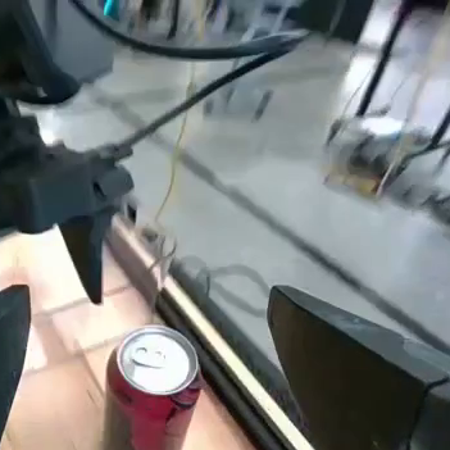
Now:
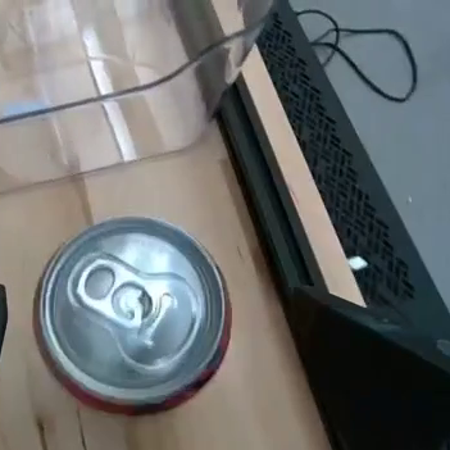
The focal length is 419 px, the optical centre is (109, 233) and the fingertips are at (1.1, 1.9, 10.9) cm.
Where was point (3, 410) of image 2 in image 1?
out of view
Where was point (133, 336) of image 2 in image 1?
[159, 370]
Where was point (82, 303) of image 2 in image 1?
[133, 361]
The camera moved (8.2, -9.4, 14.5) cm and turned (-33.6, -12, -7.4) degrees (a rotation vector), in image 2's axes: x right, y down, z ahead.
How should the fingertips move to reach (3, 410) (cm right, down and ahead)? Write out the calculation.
In image 1: out of view, so can't triangulate
Estimated depth ≈ 22.8 cm
Right of the camera = (x - centre x) * depth / focal length = (3 - 109) * 22.8 / 419 = -5.8 cm
Down from the camera = (y - centre y) * depth / focal length = (410 - 233) * 22.8 / 419 = 9.6 cm
Offset = (right, down, depth) - fingertips = (-5.8, 9.6, 22.8) - (1.1, 1.9, 10.9) = (-6.9, 7.7, 11.9) cm
If I closed now, would that point be between the fingertips? no
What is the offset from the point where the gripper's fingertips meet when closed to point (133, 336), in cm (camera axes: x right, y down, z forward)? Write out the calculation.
In image 1: (159, 370)
Lens distortion: small
With the camera's turn undone = (159, 370) rotated by (33.6, 12, 7.4) degrees = (250, 129)
Disparity in y = 129 - 336 = -207 px
Pixels from centre = 129 - 233 = -104 px
Depth = (focal length * move down - pixels from centre * move ahead) / disparity = (419 * (-9.4) - (-104) * 14.5) / (-207) = (-3938.6 - (-1508)) / (-207) = -2430.6 / (-207) = 11.7 cm
Right of the camera = (x - centre x) * depth / focal length = (133 - 109) * 11.7 / 419 = 0.7 cm
Down from the camera = (y - centre y) * depth / focal length = (336 - 233) * 11.7 / 419 = 2.9 cm
Offset = (right, down, depth) - fingertips = (0.7, 2.9, 11.7) - (1.1, 1.9, 10.9) = (-0.4, 1.0, 0.8) cm
If I closed now, would that point be between the fingertips? maybe
